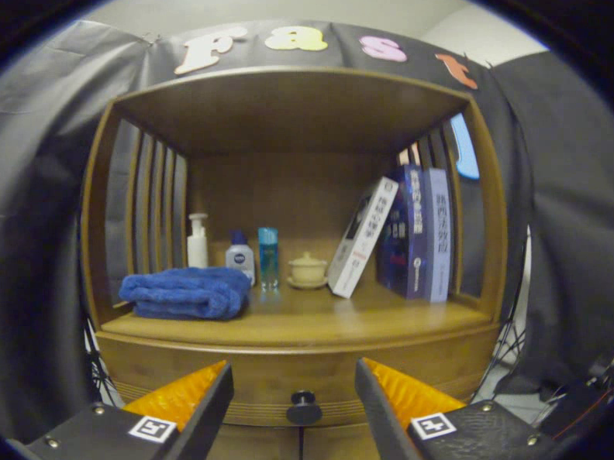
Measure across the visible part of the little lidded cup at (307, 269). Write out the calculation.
Actual size ≈ 7.4 cm
Opposite edges: (289, 269), (326, 271)
Apparent size = √((326 − 289)² + (271 − 269)²) = 37 px
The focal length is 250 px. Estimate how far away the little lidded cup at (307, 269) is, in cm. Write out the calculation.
Distance = focal length × actual size / apparent size = 250 × 7.4 / 37 = 50.0 cm
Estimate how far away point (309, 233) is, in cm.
59.4
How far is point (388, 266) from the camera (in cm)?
48.5
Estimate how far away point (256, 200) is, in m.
0.582
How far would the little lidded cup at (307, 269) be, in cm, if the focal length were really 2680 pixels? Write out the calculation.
Distance = focal length × actual size / apparent size = 2680 × 7.4 / 37 = 536.0 cm
